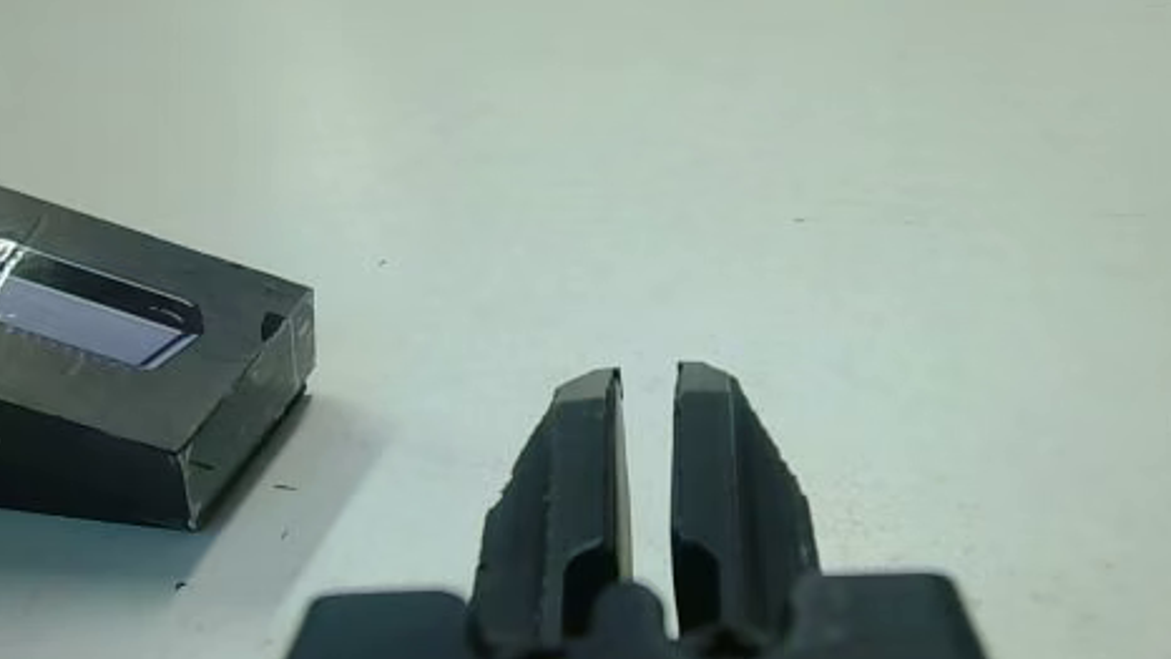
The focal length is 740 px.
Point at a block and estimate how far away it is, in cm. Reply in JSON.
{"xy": [36, 355], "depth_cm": 14.6}
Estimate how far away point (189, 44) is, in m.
0.436
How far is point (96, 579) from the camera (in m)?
0.147
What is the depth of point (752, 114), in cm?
34.7
